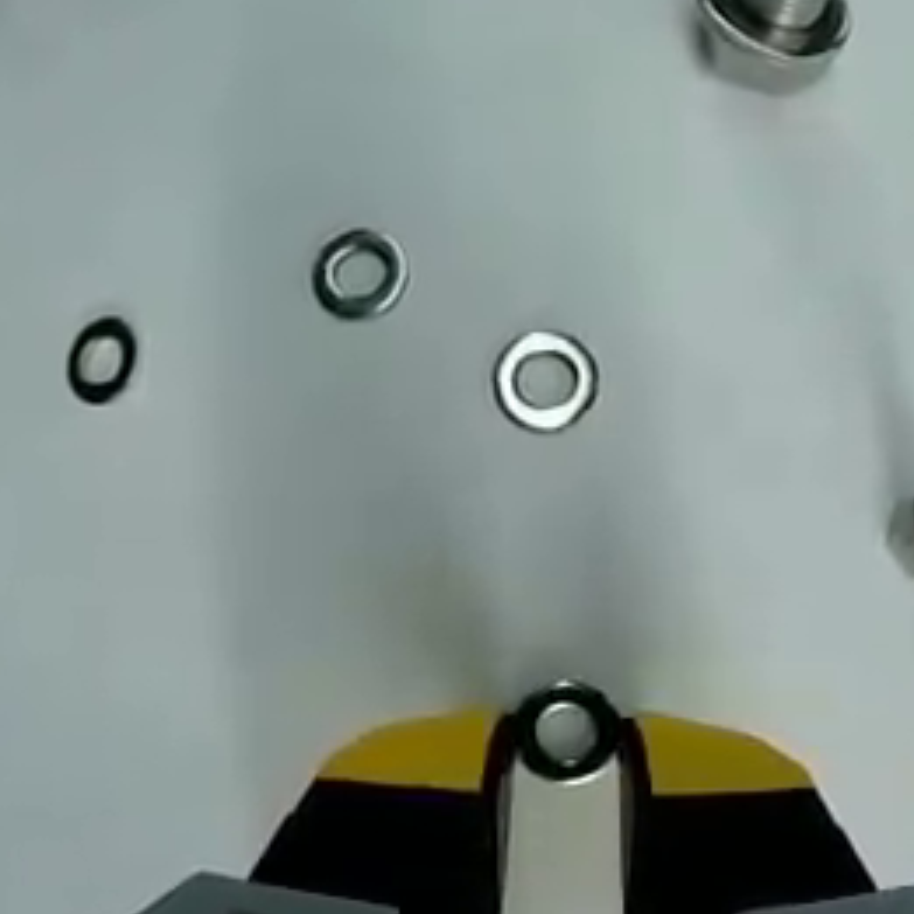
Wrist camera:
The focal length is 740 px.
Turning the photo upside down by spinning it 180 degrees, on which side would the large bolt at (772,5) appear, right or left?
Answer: Left
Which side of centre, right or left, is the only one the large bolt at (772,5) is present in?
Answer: Right
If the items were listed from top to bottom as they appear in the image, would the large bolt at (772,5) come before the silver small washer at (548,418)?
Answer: Yes
